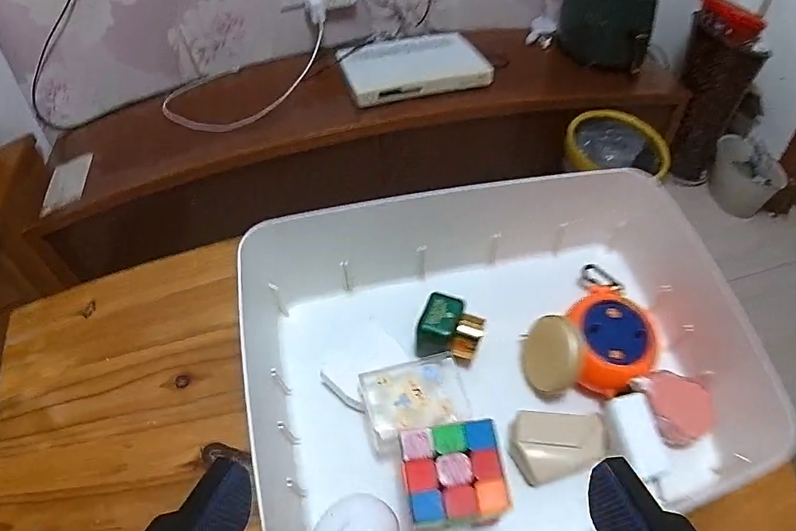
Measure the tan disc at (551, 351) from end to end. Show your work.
Physical size ≈ 5.5 cm
Opposite edges: (545, 397), (556, 315)
Size in pixels = √((556 − 545)² + (397 − 315)²) = 83 px
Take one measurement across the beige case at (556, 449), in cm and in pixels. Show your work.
Physical size ≈ 4.2 cm
Opposite edges: (555, 480), (559, 413)
Size in pixels = √((559 − 555)² + (480 − 413)²) = 67 px
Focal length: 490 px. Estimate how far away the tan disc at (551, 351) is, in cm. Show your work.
Depth = focal length × physical size / size in pixels = 490 × 5.5 / 83 = 32.5 cm
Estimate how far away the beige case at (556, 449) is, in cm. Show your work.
Depth = focal length × physical size / size in pixels = 490 × 4.2 / 67 = 30.7 cm
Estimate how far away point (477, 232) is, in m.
0.355
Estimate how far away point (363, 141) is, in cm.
98.3
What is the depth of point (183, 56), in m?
1.003
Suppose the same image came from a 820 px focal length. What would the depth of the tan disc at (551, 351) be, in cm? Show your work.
Depth = focal length × physical size / size in pixels = 820 × 5.5 / 83 = 54.3 cm
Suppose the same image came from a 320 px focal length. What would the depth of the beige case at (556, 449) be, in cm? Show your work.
Depth = focal length × physical size / size in pixels = 320 × 4.2 / 67 = 20.1 cm
